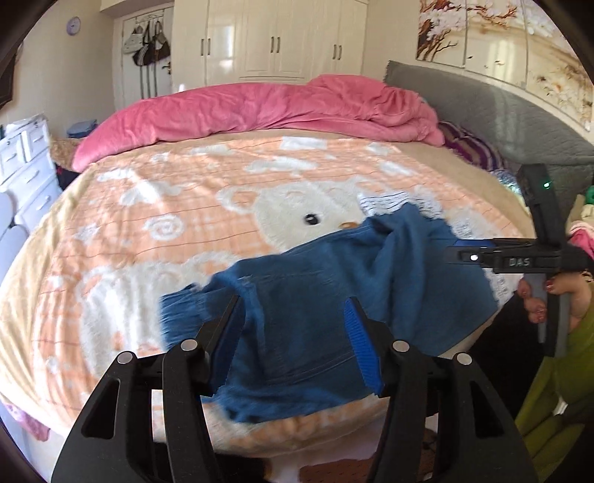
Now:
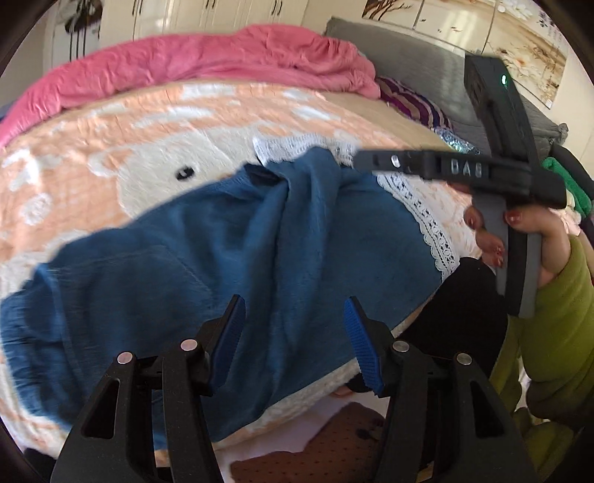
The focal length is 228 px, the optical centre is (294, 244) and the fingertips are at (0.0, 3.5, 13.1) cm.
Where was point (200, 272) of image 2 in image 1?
[350, 290]
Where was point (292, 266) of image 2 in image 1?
[403, 290]
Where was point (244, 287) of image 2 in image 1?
[379, 301]
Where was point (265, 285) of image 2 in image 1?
[388, 302]
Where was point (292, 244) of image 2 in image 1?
[402, 276]
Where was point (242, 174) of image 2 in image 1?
[367, 225]
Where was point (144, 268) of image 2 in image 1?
[311, 284]
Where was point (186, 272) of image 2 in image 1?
[341, 289]
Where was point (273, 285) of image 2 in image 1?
[392, 302]
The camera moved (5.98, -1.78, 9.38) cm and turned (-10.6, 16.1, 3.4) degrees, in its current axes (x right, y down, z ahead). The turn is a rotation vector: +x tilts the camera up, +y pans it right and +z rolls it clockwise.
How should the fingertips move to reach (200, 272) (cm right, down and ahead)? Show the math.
In image 1: (350, 290)
Lens distortion: too large to triangulate
Estimated depth ≈ 15.7 cm
Right of the camera ≈ -6.9 cm
Down from the camera ≈ 2.0 cm
Offset = (right, down, depth) - fingertips = (-6.9, 2.0, 15.7) - (0.0, 3.5, 13.1) = (-6.9, -1.5, 2.6) cm
Between the fingers? no
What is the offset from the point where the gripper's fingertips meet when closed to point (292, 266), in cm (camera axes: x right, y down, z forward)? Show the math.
In image 1: (403, 290)
Lens distortion: too large to triangulate
Estimated depth ≈ 18.5 cm
Right of the camera = (x - centre x) × depth / focal length = (292 - 294) × 18.5 / 228 = -0.2 cm
Down from the camera = (y - centre y) × depth / focal length = (266 - 244) × 18.5 / 228 = 1.8 cm
Offset = (right, down, depth) - fingertips = (-0.2, 1.8, 18.5) - (0.0, 3.5, 13.1) = (-0.2, -1.7, 5.4) cm
Between the fingers? no
